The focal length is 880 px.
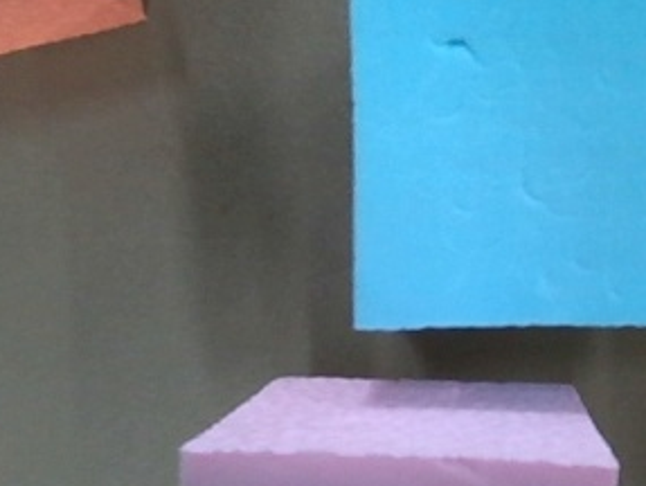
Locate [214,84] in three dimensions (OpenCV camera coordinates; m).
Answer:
(-0.023, -0.035, 0.207)

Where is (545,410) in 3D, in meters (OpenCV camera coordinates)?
(0.038, 0.029, 0.144)

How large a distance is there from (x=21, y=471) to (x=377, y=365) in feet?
0.29

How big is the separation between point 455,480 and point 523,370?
0.09 m

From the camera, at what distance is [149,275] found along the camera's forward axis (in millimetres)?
211

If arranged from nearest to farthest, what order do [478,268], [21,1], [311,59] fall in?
[478,268], [21,1], [311,59]

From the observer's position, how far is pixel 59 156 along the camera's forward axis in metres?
0.21

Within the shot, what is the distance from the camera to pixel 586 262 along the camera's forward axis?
0.449 ft

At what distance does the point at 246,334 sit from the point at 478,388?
0.07 m

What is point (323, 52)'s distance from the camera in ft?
0.67

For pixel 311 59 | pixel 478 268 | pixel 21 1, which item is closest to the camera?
pixel 478 268

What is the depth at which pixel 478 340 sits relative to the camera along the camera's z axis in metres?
0.20

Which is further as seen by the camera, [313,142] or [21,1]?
[313,142]

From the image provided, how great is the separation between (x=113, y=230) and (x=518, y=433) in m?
0.12

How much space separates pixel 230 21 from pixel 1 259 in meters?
0.08

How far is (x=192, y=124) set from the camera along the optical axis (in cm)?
20.8

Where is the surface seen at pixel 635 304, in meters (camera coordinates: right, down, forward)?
(0.051, 0.010, 0.136)

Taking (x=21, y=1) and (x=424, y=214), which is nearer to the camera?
(x=424, y=214)

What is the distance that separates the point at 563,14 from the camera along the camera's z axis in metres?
0.14

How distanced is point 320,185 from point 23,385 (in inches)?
3.34

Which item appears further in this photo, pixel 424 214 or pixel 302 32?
pixel 302 32

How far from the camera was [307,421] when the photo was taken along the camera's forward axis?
13.5cm

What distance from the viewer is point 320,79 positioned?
204 mm
